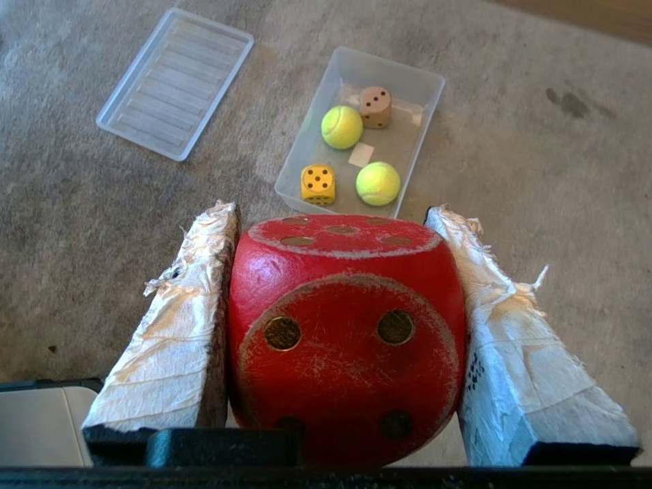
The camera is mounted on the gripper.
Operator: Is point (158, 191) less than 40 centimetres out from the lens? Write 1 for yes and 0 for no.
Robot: 0
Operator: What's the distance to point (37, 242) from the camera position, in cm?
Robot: 70.3 centimetres
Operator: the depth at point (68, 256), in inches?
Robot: 27.4 inches
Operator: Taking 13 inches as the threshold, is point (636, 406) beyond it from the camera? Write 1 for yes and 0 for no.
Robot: 1
